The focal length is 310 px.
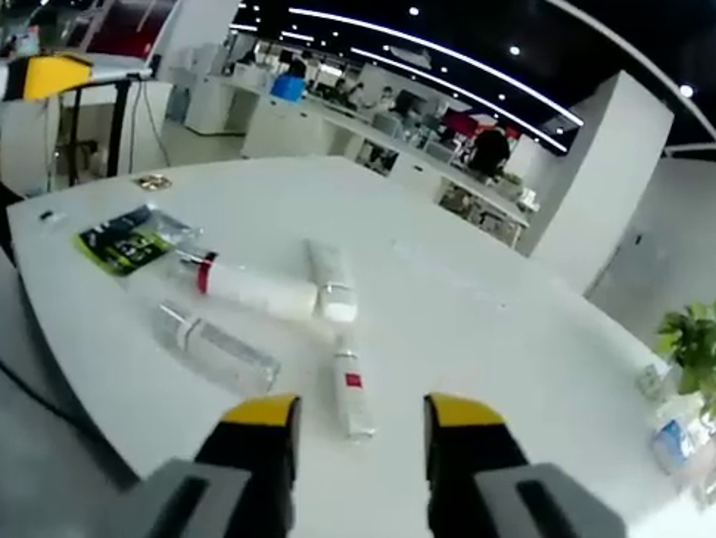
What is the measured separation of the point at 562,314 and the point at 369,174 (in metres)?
0.81

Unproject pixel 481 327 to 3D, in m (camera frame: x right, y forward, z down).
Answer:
(0.207, 0.484, 0.100)

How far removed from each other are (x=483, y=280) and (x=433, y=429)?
64.2 centimetres

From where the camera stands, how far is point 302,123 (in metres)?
2.60

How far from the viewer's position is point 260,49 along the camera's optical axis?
4533mm

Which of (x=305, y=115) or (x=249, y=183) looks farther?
(x=305, y=115)

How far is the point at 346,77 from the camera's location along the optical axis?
5109mm

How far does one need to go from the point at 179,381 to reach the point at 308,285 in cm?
17.2

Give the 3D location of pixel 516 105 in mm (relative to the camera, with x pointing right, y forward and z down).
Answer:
(2965, 4624, -3037)

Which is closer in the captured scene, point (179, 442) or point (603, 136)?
point (179, 442)

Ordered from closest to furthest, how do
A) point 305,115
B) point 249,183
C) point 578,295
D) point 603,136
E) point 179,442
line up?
point 179,442
point 249,183
point 578,295
point 603,136
point 305,115

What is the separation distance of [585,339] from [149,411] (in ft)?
2.98

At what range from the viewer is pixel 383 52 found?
16.097ft

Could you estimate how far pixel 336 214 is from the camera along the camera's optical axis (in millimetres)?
644

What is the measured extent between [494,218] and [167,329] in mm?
4172

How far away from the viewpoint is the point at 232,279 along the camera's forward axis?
302 millimetres

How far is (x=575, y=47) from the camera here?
197.5 cm

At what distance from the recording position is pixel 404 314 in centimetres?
43.0

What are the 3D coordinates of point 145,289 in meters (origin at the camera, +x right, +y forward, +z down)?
(-0.224, 0.268, 0.023)

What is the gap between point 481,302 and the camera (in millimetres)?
567

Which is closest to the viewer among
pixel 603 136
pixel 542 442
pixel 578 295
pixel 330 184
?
pixel 542 442

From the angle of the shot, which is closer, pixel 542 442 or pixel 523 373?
pixel 542 442

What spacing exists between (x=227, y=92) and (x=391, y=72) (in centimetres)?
333.1
